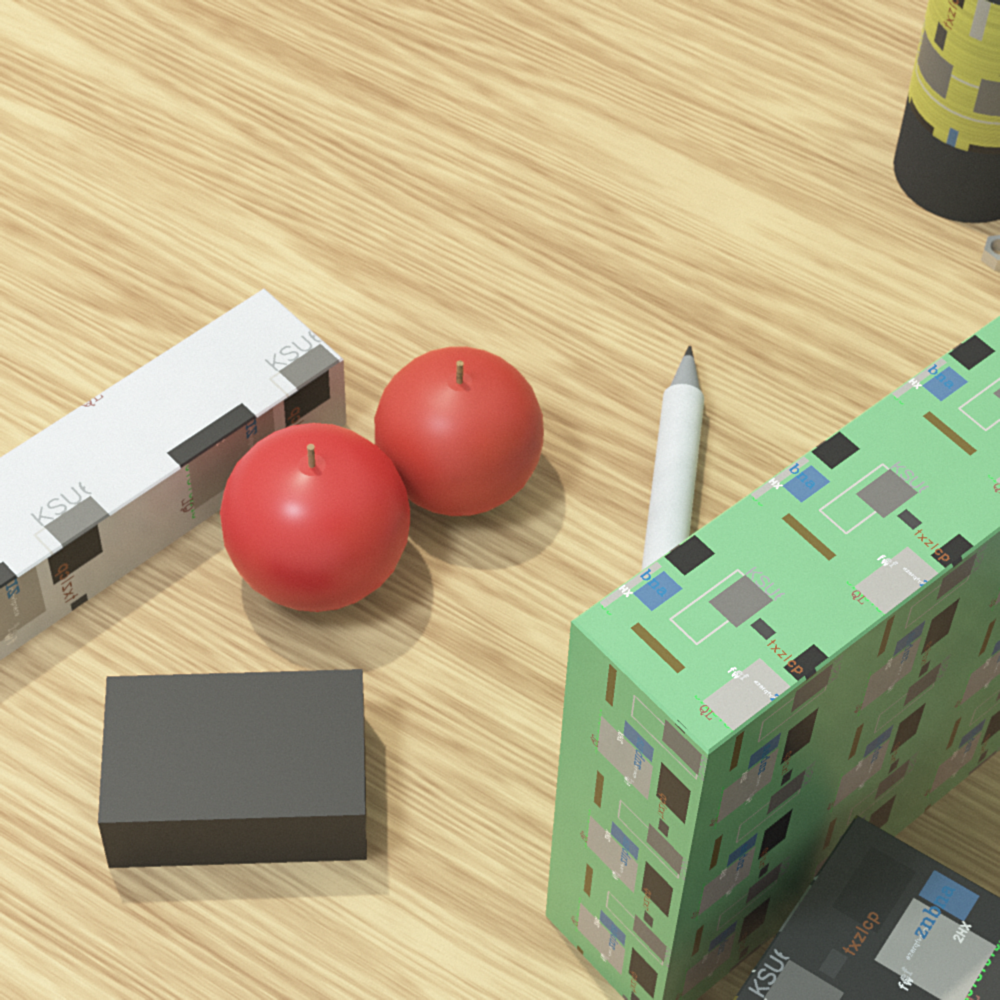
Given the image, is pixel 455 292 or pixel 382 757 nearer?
pixel 382 757

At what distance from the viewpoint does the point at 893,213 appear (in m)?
0.97

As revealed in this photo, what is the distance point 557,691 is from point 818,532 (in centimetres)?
19.7

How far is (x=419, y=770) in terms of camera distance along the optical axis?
2.653 ft

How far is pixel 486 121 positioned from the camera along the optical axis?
3.262 feet

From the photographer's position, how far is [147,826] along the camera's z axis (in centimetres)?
76.2

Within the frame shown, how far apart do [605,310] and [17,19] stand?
0.30m

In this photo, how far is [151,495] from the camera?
2.729 feet

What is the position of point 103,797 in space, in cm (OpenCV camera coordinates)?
(-12.8, 9.6, 76.4)

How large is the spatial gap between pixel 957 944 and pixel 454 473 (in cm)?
24.6

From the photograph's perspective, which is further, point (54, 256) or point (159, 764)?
point (54, 256)

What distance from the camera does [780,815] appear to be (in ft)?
2.27

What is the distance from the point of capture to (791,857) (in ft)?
2.39

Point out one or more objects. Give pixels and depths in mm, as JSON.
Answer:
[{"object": "block", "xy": [233, 768], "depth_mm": 771}]

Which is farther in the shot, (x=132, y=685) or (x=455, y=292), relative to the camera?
(x=455, y=292)

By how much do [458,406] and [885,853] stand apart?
0.734 feet

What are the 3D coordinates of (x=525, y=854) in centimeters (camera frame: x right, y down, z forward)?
(0.9, 11.9, 79.0)

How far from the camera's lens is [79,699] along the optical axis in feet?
2.70
